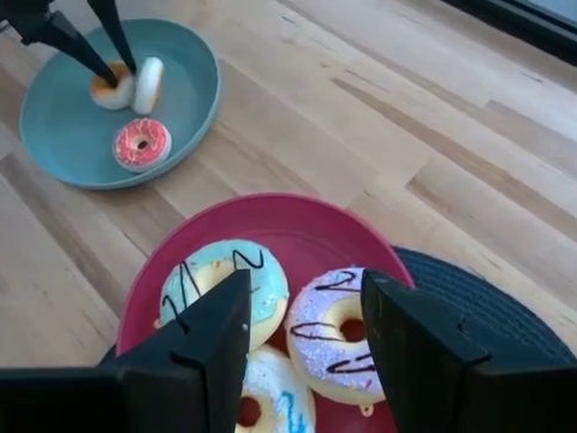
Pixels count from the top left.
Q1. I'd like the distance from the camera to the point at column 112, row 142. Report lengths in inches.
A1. 13.6

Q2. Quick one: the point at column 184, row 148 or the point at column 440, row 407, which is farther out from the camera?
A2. point at column 184, row 148

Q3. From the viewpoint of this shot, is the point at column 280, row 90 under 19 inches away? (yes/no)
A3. yes

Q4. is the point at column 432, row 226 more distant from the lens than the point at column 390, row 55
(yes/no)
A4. no

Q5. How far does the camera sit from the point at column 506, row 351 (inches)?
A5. 2.5

